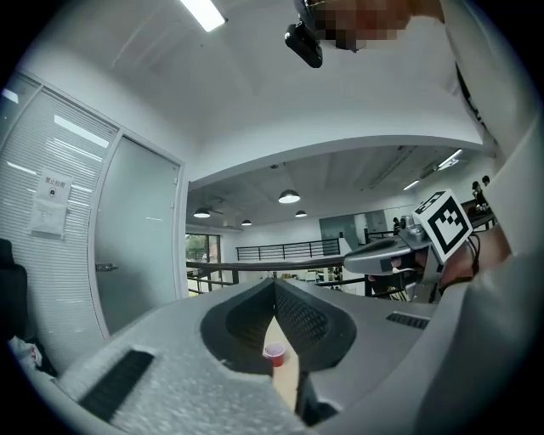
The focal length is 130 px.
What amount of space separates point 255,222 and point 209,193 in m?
3.107

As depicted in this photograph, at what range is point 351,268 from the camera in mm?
177

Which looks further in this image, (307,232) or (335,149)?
(307,232)

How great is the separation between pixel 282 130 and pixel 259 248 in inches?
253.12

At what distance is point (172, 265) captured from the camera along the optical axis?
1.266 meters

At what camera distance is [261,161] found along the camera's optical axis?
56.79 inches

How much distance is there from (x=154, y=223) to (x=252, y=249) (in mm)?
6291

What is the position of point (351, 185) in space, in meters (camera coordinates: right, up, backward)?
(3.864, 1.553, -5.639)

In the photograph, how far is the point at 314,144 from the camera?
120.6cm

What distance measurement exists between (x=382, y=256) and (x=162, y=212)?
183.1cm

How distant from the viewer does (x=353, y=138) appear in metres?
1.104

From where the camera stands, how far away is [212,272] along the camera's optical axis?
5746 mm

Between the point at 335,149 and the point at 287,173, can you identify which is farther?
the point at 287,173

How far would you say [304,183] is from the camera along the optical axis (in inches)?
206.87

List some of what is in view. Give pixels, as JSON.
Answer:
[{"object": "cup", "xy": [274, 353]}]

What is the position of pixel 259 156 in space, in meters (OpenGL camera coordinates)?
(-0.147, 0.689, -1.377)

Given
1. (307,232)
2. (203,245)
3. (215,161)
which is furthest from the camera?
(307,232)

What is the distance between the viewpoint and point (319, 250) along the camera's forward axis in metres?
6.517
